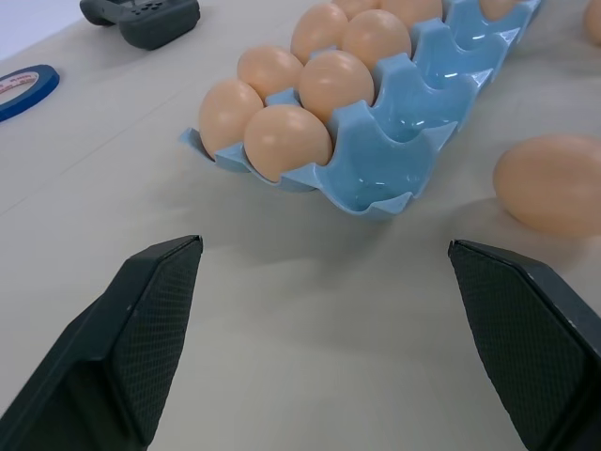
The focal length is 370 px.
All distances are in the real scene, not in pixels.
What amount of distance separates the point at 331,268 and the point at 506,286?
0.322 ft

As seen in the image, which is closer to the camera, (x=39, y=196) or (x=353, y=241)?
(x=353, y=241)

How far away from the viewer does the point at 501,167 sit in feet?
0.495

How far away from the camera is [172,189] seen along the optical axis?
236 mm

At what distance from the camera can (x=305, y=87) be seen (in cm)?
19.5

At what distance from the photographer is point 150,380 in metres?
0.069

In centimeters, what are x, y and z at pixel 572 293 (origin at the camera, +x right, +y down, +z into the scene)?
(4.9, 1.2, 6.6)

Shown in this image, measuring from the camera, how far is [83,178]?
0.901 feet

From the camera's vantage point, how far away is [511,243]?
15.3 centimetres

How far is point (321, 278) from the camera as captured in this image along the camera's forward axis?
16.7 cm

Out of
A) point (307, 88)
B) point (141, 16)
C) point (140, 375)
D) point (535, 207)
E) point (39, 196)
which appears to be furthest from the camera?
point (141, 16)

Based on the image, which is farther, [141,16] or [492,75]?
[141,16]

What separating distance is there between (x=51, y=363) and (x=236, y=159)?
14.2 centimetres

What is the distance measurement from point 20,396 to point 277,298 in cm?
11.5

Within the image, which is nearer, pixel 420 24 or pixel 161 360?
pixel 161 360

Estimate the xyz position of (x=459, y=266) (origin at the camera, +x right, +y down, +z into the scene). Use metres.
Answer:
(0.043, 0.010, 0.099)

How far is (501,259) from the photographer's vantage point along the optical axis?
0.079 meters

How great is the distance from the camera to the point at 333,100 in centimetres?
19.1

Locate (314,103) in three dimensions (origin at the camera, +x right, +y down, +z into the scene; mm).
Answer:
(7, -65, 194)

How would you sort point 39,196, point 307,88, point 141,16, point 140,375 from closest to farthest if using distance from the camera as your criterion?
point 140,375 → point 307,88 → point 39,196 → point 141,16

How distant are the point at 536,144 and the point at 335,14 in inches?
6.06

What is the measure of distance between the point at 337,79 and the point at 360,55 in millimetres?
37

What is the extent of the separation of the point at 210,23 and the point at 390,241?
400 millimetres
